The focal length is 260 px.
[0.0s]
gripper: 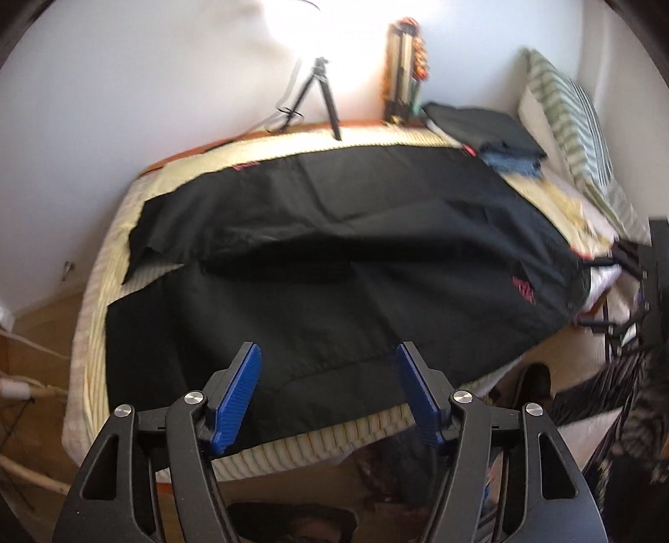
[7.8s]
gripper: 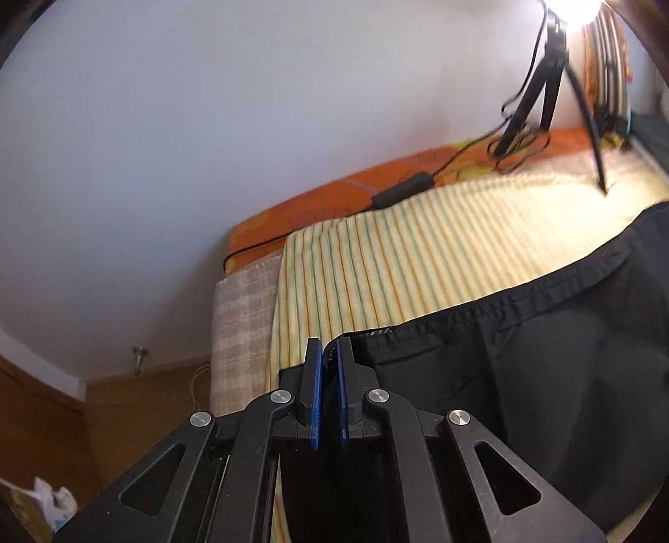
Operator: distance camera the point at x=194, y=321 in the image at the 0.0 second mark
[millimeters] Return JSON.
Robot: {"estimate_mm": 204}
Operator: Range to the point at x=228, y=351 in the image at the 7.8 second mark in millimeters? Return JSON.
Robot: {"estimate_mm": 250}
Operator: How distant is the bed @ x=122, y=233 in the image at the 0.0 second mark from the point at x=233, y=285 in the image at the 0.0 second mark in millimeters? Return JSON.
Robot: {"estimate_mm": 261}
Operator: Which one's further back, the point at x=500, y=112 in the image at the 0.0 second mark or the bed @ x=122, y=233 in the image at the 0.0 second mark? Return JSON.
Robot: {"estimate": "point at x=500, y=112 in the image at the 0.0 second mark"}
